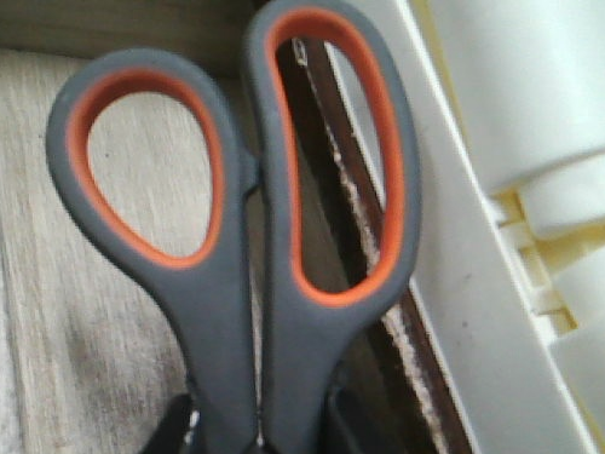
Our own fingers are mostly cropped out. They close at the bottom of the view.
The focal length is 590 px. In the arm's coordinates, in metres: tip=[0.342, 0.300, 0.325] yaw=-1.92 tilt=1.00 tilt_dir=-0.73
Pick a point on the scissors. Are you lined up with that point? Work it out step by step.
Scissors: pixel (238, 242)
Going straight down, the gripper lands at: (257, 439)
Gap right in the picture ≈ -0.014 m
Gap up in the picture ≈ 0.030 m
Picture right, in the arm's axes = (cos(yaw), sin(yaw)) = (cos(-1.92), sin(-1.92)) = (-0.342, -0.940)
Picture up, in the arm's axes = (-sin(yaw), cos(yaw)) = (0.940, -0.342)
Move = gap right × picture right + gap up × picture up = -0.014 × (-0.342, -0.940) + 0.030 × (0.940, -0.342) = (0.033, 0.003) m
Target = tip + move = (0.342, 0.300) + (0.033, 0.003) = (0.375, 0.303) m
Length of the move = √(0.033² + 0.003²) = 0.033 m
Lined up (within 0.02 m)? 0.033 ≥ 0.02, so no
